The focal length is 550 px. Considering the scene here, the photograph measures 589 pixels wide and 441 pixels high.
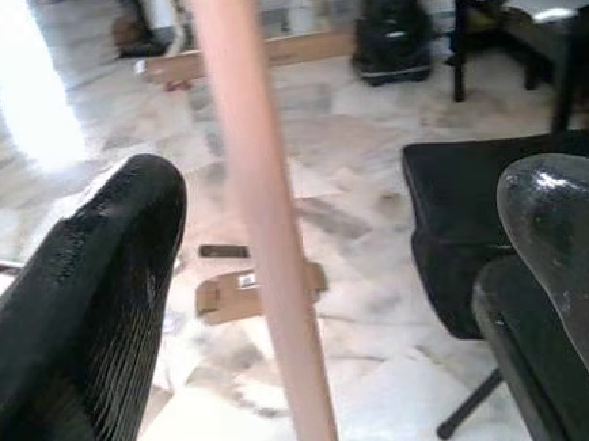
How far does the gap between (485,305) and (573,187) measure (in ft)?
1.99

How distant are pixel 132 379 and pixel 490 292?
0.64 m

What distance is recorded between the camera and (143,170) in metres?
0.09

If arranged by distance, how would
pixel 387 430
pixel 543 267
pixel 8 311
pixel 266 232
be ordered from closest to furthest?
pixel 8 311, pixel 543 267, pixel 266 232, pixel 387 430

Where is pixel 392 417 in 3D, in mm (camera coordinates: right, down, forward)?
(177, 353, 989)

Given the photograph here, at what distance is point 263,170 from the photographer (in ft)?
0.58

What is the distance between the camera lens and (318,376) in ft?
0.75

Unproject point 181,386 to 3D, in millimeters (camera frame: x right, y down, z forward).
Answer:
(-224, 330, 1104)

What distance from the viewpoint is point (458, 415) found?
901 millimetres

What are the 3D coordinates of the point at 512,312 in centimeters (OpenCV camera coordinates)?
(24.9, 10.6, 62.2)

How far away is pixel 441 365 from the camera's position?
1.06m

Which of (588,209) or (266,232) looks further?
(266,232)

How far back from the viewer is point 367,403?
3.334 feet

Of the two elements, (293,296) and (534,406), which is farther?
(534,406)

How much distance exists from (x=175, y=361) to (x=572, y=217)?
3.761ft

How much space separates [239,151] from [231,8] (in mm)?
43

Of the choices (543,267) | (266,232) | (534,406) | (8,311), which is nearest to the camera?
(8,311)

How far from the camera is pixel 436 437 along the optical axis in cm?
94.6

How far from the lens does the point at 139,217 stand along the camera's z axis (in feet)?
0.25

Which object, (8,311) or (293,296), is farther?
(293,296)

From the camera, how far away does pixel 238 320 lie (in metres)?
1.22

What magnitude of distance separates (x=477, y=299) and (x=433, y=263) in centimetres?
37.1

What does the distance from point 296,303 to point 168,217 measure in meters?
0.12
